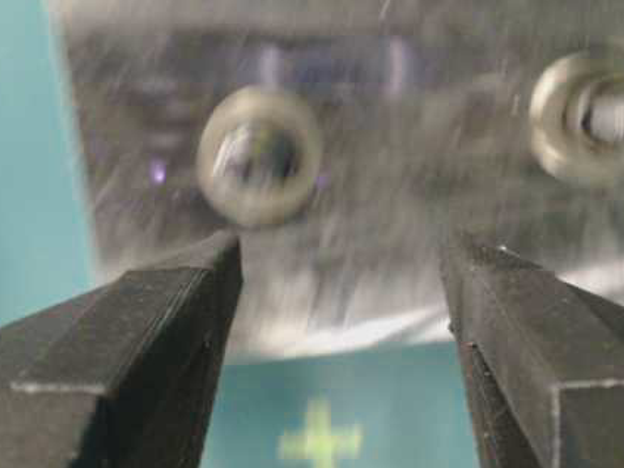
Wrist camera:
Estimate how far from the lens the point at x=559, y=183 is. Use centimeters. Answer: ~22.1 cm
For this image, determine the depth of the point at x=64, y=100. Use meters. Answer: ~0.243 m
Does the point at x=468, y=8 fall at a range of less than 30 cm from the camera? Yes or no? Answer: Yes
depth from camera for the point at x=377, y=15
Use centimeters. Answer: ~21.4 cm
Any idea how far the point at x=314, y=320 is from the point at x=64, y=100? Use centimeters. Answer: ~8.4 cm
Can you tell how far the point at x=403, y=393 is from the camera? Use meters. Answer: ~0.256 m
